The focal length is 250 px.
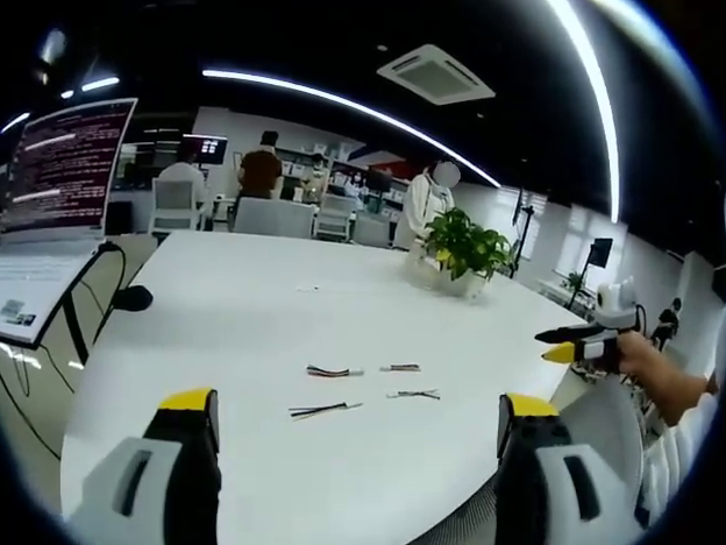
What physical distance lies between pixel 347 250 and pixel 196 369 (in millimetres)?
992

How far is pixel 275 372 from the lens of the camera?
32.8cm

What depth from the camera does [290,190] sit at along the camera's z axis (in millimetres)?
5171

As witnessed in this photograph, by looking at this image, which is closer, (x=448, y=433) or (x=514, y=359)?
(x=448, y=433)

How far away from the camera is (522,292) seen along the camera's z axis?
140.1 centimetres

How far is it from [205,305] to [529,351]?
0.854 m

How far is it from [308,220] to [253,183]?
1.271 m

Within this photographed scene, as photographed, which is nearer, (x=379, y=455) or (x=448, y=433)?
(x=379, y=455)

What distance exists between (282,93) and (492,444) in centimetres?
553.6

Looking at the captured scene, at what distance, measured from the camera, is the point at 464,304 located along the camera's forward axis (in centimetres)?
85.7

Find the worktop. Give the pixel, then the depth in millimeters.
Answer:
(262, 341), 388 millimeters

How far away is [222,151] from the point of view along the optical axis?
8.447ft

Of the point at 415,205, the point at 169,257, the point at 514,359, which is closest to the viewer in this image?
the point at 514,359

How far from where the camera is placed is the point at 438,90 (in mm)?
2237

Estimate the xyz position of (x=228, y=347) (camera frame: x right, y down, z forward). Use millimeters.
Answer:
(-219, 121, 345)

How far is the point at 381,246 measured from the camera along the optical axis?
10.149 ft

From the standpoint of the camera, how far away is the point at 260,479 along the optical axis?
163 millimetres

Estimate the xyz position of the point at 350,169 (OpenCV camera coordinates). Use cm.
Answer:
(-29.4, -248.2, 556.9)
